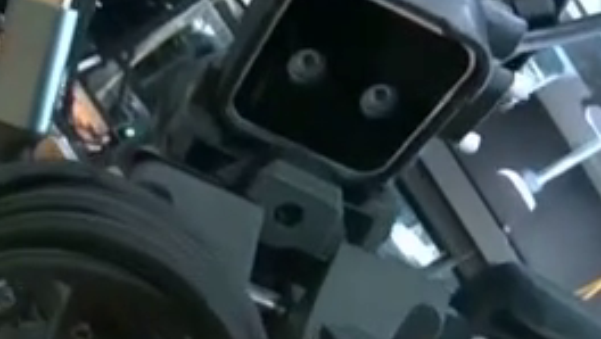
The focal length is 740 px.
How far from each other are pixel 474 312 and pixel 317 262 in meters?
0.050

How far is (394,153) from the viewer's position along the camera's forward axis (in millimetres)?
182

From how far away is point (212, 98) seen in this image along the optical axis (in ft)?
0.584

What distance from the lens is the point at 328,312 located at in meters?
0.149

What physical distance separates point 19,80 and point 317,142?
7.9 centimetres

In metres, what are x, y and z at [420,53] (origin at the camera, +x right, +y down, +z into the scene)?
(0.024, -0.024, 0.169)

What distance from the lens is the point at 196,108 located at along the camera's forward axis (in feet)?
0.583

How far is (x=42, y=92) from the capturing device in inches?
4.77

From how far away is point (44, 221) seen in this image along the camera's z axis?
11.2 centimetres

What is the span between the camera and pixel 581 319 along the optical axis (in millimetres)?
201

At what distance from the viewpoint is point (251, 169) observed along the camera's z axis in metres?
0.172

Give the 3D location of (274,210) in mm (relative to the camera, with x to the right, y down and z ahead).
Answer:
(-6, 9, 163)

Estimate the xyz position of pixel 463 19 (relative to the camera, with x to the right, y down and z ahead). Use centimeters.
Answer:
(3.2, -3.0, 16.7)

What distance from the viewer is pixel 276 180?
163 millimetres
